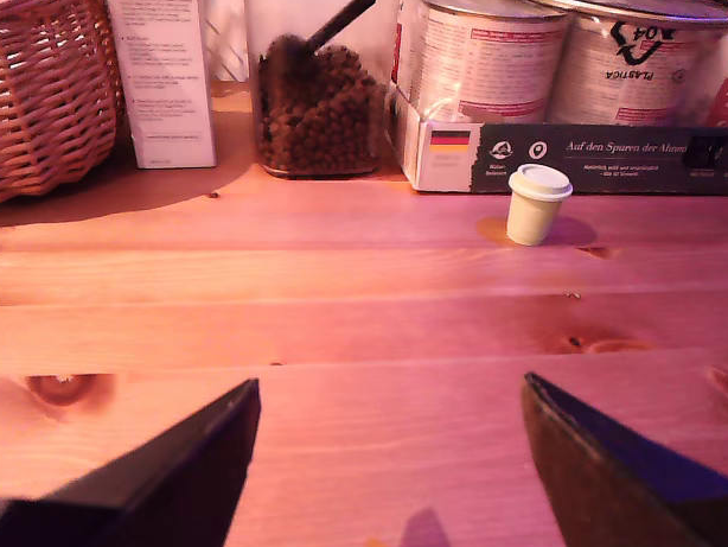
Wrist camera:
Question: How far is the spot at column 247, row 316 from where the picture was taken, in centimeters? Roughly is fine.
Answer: about 27 centimeters

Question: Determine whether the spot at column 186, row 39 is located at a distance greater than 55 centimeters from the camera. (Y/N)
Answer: N

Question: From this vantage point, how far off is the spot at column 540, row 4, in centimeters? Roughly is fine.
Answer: about 35 centimeters

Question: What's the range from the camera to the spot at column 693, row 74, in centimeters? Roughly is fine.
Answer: about 37 centimeters

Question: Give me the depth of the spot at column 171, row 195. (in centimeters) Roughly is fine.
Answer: about 36 centimeters

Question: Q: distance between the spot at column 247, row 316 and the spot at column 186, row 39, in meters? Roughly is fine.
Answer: about 0.19 meters

